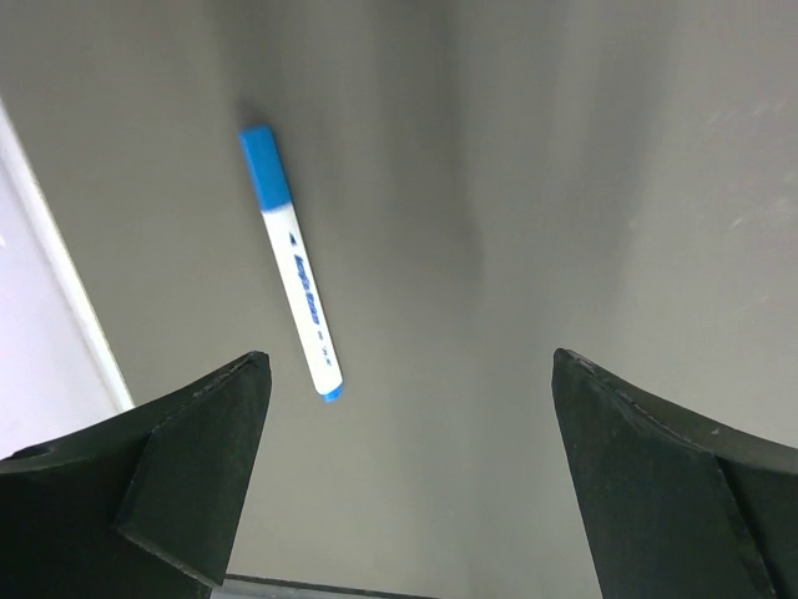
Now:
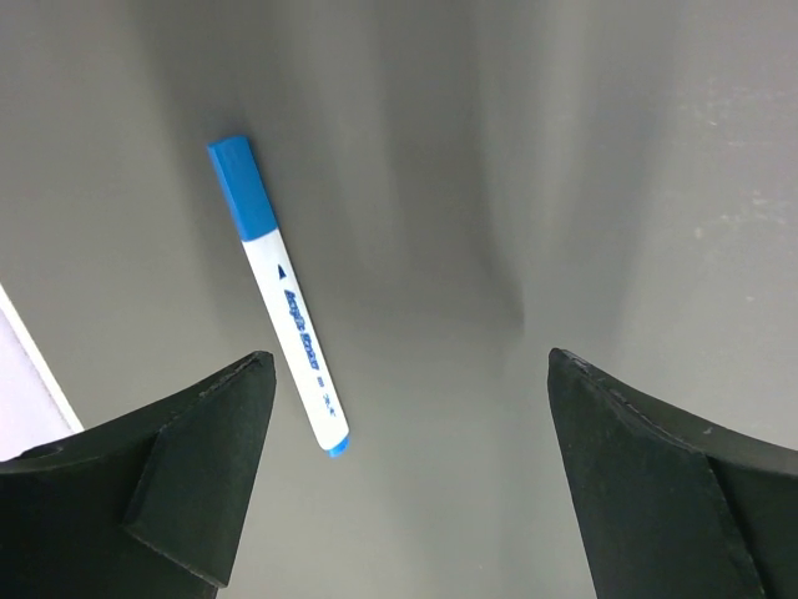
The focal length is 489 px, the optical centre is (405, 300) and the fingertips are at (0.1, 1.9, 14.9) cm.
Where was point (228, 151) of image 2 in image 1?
[255, 138]
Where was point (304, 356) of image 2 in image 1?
[308, 312]
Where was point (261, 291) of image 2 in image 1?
[275, 255]
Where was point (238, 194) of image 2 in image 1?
[261, 173]
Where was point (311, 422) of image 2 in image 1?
[310, 369]
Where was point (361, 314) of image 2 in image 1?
[357, 279]
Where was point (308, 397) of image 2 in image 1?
[309, 347]
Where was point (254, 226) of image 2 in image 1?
[273, 200]
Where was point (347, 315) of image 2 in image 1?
[345, 279]
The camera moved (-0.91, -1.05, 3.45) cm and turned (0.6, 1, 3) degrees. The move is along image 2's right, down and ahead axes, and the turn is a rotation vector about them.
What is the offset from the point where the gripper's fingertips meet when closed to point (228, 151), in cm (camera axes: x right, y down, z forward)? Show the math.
In image 1: (255, 138)
Lens distortion: small, but there's too little parallax to triangulate reliably
Depth by eye ≈ 14.2 cm
Right of the camera = (x − centre x) × depth ÷ focal length = (228 − 405) × 14.2 ÷ 489 = -5.1 cm
Down from the camera = (y − centre y) × depth ÷ focal length = (151 − 300) × 14.2 ÷ 489 = -4.3 cm
From the fingertips = (right, down, depth) − fingertips = (-5.1, -4.3, 14.2) − (0.1, 1.9, 14.9) = (-5.2, -6.2, -0.7) cm
Between the fingers? no
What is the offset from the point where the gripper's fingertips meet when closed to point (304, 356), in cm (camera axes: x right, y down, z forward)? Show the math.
In image 1: (308, 312)
Lens distortion: small
Without the rotation = (308, 312) rotated by (-0.6, -1, -3) degrees = (300, 322)
Disparity in y = 322 − 356 = -34 px
Pixels from centre = 322 − 300 = 22 px
Depth = (focal length × move down − pixels from centre × move ahead) ÷ disparity = (489 × (-1.05) − 22 × 3.45) ÷ (-34) = (-513.45 − 75.9) ÷ (-34) = -589.35 ÷ (-34) = 17.3 cm
Right of the camera = (x − centre x) × depth ÷ focal length = (304 − 405) × 17.3 ÷ 489 = -3.6 cm
Down from the camera = (y − centre y) × depth ÷ focal length = (356 − 300) × 17.3 ÷ 489 = 2.0 cm
From the fingertips = (right, down, depth) − fingertips = (-3.6, 2.0, 17.3) − (0.1, 1.9, 14.9) = (-3.7, 0.1, 2.4) cm
Between the fingers? maybe
